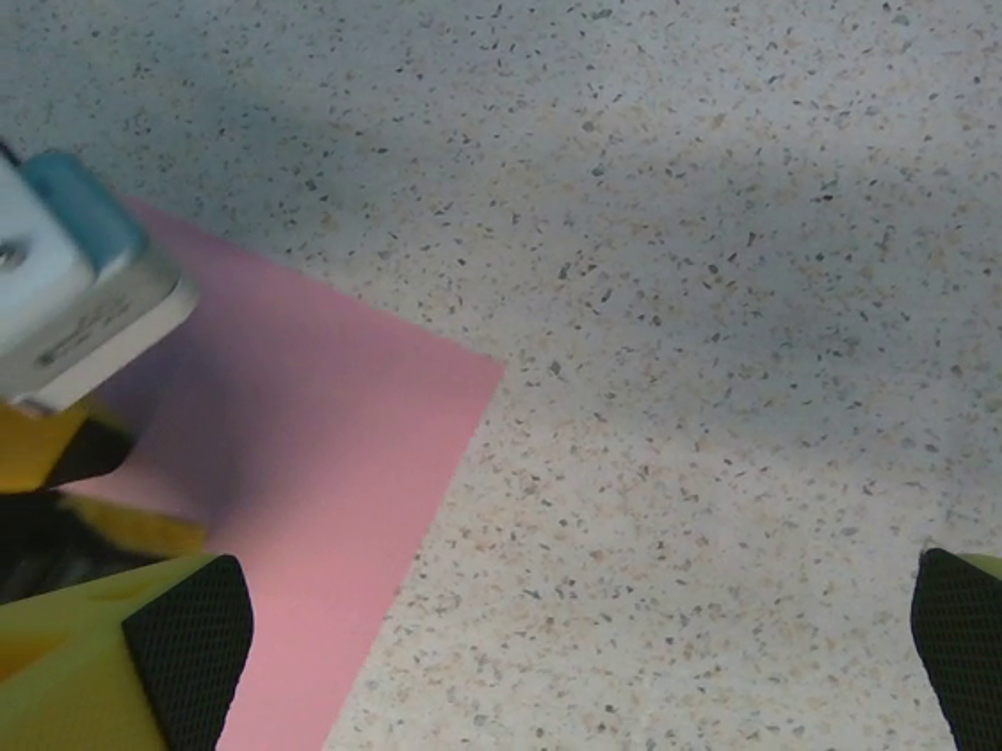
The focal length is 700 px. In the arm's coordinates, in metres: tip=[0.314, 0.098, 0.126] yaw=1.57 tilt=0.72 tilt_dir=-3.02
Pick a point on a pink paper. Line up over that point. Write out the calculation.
Pink paper: pixel (307, 417)
Going straight down, the gripper lands at: (627, 548)
Offset right in the image ≈ -0.104 m
Offset up in the image ≈ 0.042 m
Image right, in the arm's axes = (cos(yaw), sin(yaw)) = (cos(1.57), sin(1.57)) = (0.001, 1.000)
Image up, in the arm's axes = (-sin(yaw), cos(yaw)) = (-1.000, 0.001)
Move = offset right × image right + offset up × image up = -0.104 × (0.001, 1.000) + 0.042 × (-1.000, 0.001) = (-0.042, -0.104) m
Goal = tip + move = (0.314, 0.098) + (-0.042, -0.104) = (0.272, -0.006) m
Distance to move = √((-0.042)² + (-0.104)²) = 0.112 m
Lined up before the move (within 0.02 m)? 0.112 ≥ 0.02, so no
